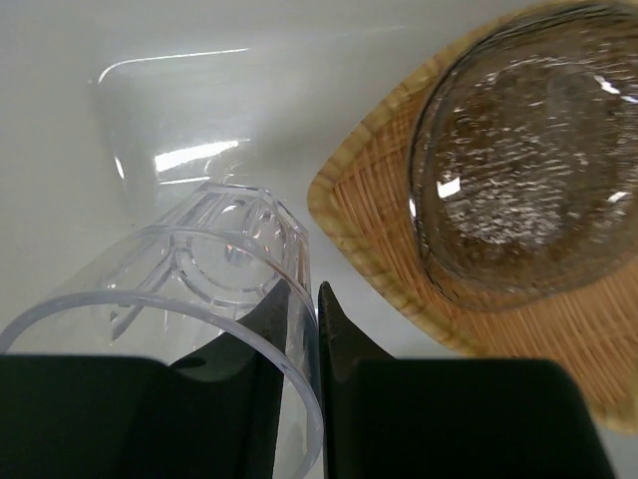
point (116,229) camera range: 22.0 centimeters
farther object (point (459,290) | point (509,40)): Point (459,290)
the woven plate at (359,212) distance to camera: 19.7 centimeters
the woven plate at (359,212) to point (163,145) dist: 10.9 centimeters
